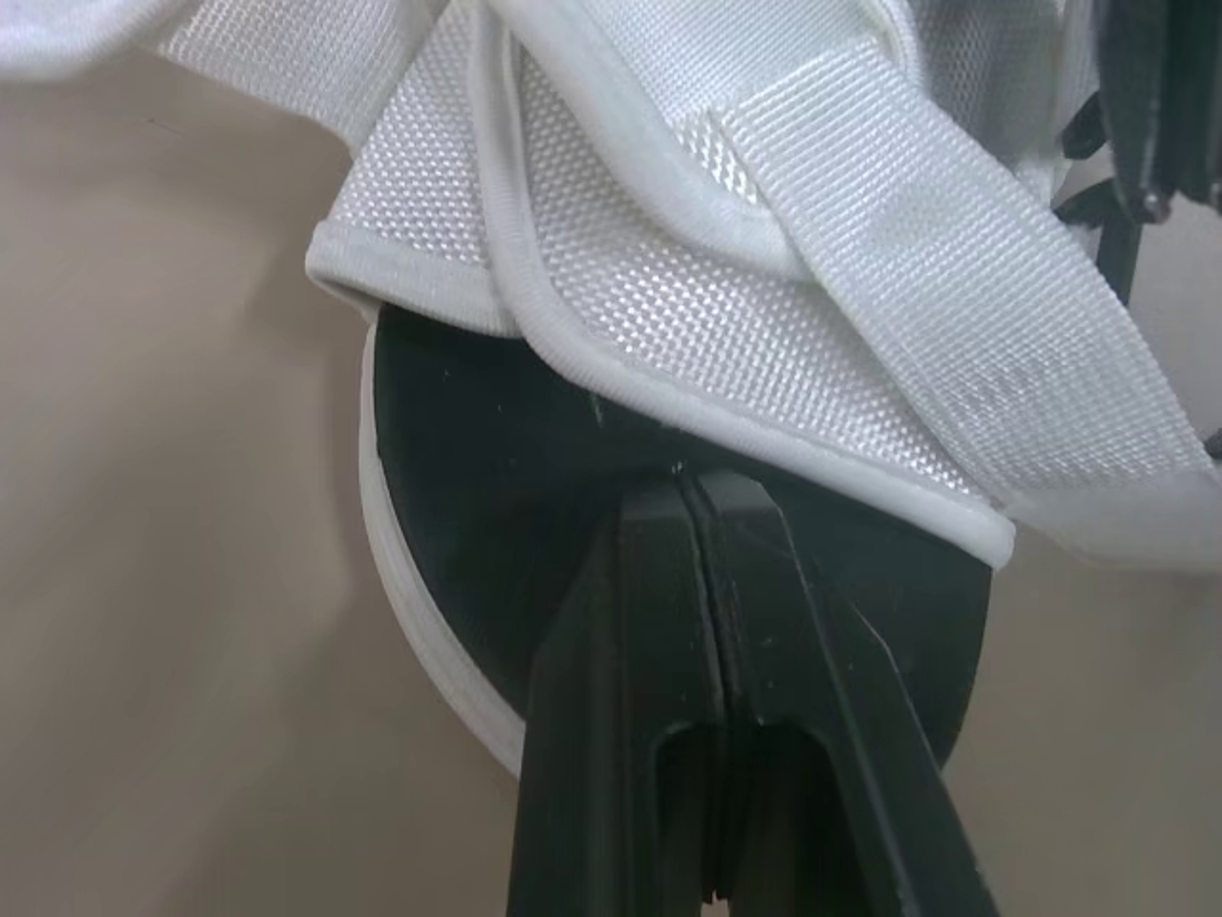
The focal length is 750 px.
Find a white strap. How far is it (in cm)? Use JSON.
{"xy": [986, 314], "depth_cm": 9.6}
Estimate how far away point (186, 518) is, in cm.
9.7
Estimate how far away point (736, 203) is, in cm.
9.3
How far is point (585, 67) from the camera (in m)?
0.084
